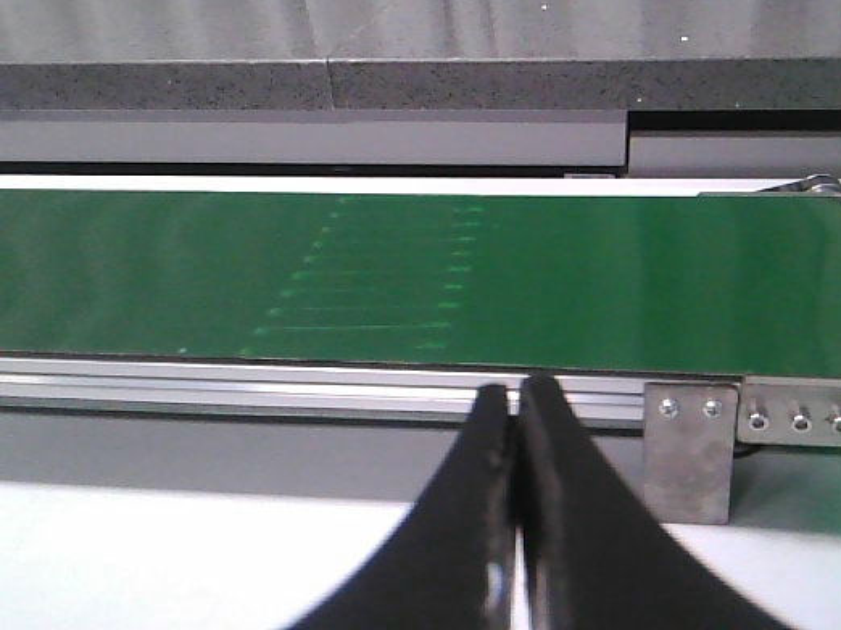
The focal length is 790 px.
how much distance between gripper fingers and the metal bracket at x=693, y=413
approx. 19.2 centimeters
